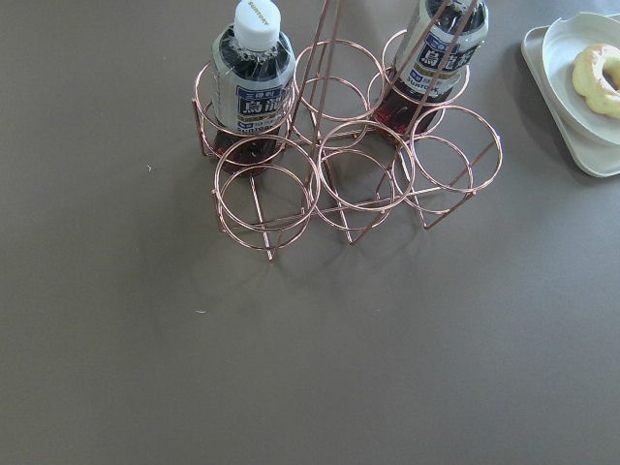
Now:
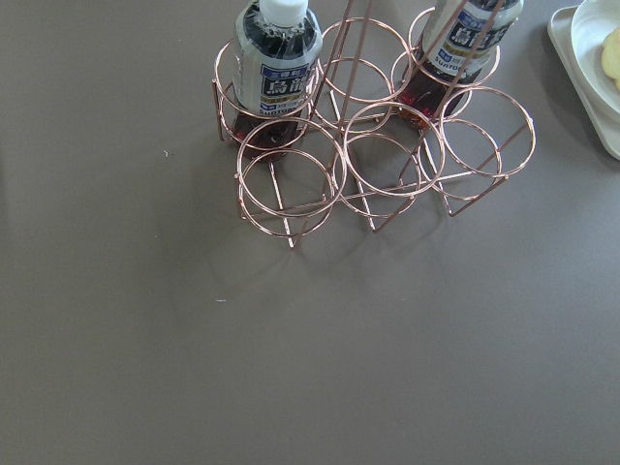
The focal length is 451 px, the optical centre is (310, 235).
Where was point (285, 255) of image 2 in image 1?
[264, 267]
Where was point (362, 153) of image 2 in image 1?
[341, 167]
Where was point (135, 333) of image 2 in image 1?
[115, 344]
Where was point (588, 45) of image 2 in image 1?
[560, 63]
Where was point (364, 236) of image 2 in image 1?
[342, 248]
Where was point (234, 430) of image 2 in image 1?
[213, 439]
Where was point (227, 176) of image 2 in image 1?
[208, 190]
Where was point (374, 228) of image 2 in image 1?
[351, 240]
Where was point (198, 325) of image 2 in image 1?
[178, 336]
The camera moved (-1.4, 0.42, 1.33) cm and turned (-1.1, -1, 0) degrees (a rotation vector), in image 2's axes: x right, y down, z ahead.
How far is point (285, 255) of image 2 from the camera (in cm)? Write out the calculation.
In image 1: (264, 267)
Lens distortion: small
Without the rotation = (264, 267) rotated by (1.1, 1, 0) degrees = (272, 258)
Disparity in x = 272 − 285 = -13 px
Pixels from centre = 272 − 310 = -38 px
Depth = (focal length × move right − pixels from centre × move ahead) / disparity = (451 × (-1.4) − (-38) × 1.33) / (-13) = (-631.4 − (-50.54)) / (-13) = -580.86 / (-13) = 44.7 cm
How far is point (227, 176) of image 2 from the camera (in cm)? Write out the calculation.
In image 1: (208, 190)
Lens distortion: small
Without the rotation = (208, 190) rotated by (1.1, 1, 0) degrees = (216, 181)
Disparity in x = 216 − 227 = -11 px
Pixels from centre = 216 − 310 = -94 px
Depth = (focal length × move right − pixels from centre × move ahead) / disparity = (451 × (-1.4) − (-94) × 1.33) / (-11) = (-631.4 − (-125.02)) / (-11) = -506.38 / (-11) = 46.0 cm
